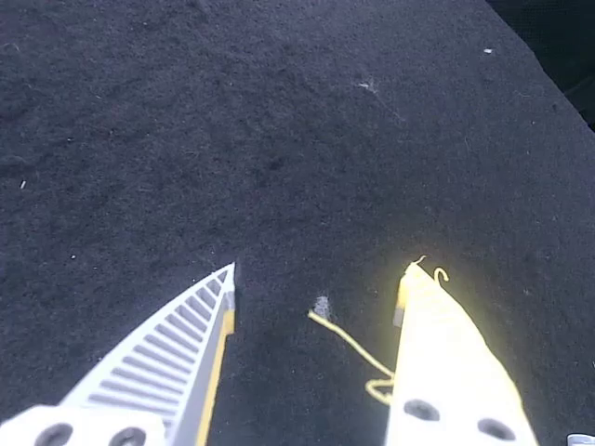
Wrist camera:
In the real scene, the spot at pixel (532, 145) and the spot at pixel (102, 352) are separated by 32.0cm, point to point.
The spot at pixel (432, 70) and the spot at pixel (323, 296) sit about 19.9cm from each other.
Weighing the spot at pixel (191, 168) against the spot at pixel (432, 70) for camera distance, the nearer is the spot at pixel (191, 168).
